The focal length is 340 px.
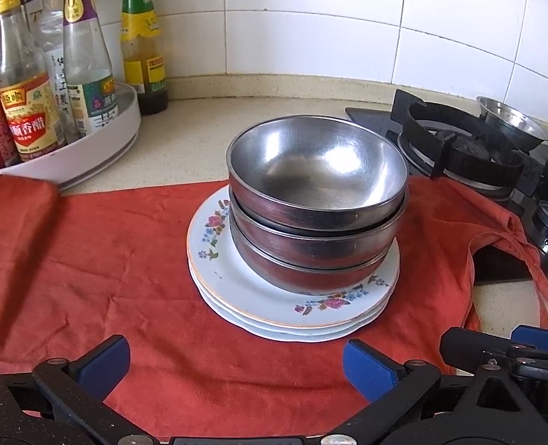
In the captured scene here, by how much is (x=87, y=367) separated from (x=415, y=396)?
9.8 centimetres

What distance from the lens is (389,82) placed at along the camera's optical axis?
2.053ft

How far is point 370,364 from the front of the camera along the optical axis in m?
0.113

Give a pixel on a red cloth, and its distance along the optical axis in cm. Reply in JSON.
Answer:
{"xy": [65, 273], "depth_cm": 26.6}

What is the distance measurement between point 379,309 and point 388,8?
1.826 ft

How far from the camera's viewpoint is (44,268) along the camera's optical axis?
10.59 inches

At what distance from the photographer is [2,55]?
244 millimetres

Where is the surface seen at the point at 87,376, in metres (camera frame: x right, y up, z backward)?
(-0.059, -0.048, -0.090)

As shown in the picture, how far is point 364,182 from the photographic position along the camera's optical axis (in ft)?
0.744

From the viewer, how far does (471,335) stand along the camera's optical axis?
132mm

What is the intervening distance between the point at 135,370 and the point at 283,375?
0.102 meters

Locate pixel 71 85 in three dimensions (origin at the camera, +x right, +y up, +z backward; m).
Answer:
(-0.229, 0.168, -0.331)

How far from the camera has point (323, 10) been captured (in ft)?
1.718

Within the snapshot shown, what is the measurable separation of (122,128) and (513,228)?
0.482 m

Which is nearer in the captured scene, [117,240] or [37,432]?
[37,432]

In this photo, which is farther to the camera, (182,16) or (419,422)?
(182,16)

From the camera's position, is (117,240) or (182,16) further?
(182,16)

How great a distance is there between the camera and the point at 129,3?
0.410m
